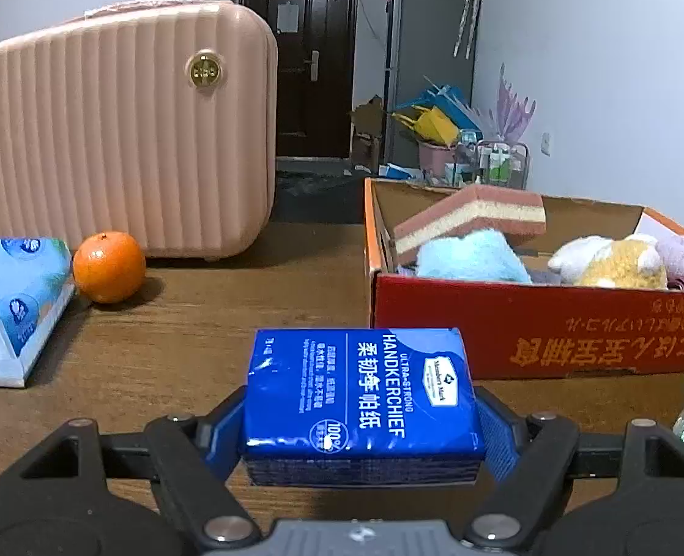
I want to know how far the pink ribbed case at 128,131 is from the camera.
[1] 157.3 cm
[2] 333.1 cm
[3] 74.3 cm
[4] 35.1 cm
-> 4
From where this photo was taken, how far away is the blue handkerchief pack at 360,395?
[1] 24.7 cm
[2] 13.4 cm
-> 2
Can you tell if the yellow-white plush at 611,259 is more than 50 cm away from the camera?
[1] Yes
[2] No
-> 2
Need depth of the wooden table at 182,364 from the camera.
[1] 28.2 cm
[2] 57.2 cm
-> 1
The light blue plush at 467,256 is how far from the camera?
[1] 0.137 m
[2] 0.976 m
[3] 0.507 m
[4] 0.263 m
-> 4
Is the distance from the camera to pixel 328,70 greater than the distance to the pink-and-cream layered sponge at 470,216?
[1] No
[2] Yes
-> 2
